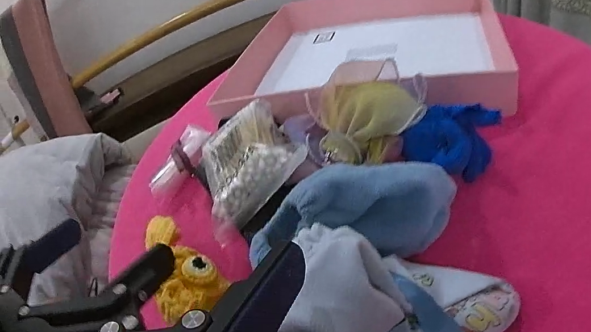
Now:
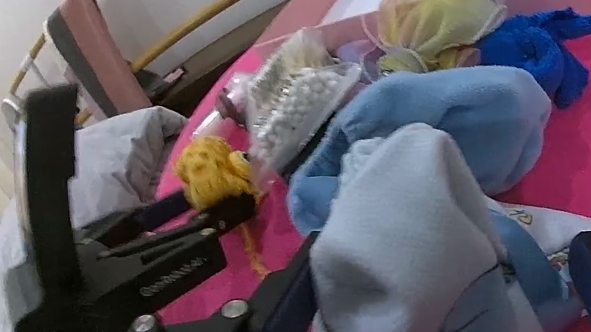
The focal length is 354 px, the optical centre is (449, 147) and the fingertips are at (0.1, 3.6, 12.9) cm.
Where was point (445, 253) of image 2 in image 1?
[368, 317]
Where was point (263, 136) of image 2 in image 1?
[224, 198]
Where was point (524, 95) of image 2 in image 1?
[434, 188]
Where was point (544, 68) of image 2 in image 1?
[452, 158]
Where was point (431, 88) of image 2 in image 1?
[364, 184]
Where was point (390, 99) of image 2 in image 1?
[333, 191]
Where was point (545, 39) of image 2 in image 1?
[456, 132]
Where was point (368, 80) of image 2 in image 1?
[312, 159]
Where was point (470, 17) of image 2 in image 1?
[395, 113]
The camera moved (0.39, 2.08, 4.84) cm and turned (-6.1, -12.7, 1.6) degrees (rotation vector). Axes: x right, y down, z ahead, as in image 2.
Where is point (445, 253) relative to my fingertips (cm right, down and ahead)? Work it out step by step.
Same point in image 1: (368, 317)
Lens distortion: too large to triangulate
Depth ~ 8.9 cm
Right of the camera = (x - centre x) * depth / focal length = (445 - 449) * 8.9 / 354 = -0.1 cm
Down from the camera = (y - centre y) * depth / focal length = (253 - 147) * 8.9 / 354 = 2.7 cm
Offset = (right, down, depth) - fingertips = (-0.1, 2.7, 8.9) - (0.1, 3.6, 12.9) = (-0.2, -0.9, -4.0) cm
Is that point where the fingertips would close? no
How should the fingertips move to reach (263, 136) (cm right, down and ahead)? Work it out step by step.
Same point in image 1: (224, 198)
Lens distortion: too large to triangulate
Depth ~ 17.0 cm
Right of the camera ~ -9.9 cm
Down from the camera ~ -0.6 cm
Offset = (right, down, depth) - fingertips = (-9.9, -0.6, 17.0) - (0.1, 3.6, 12.9) = (-10.0, -4.2, 4.1) cm
Is that point where the fingertips would close? no
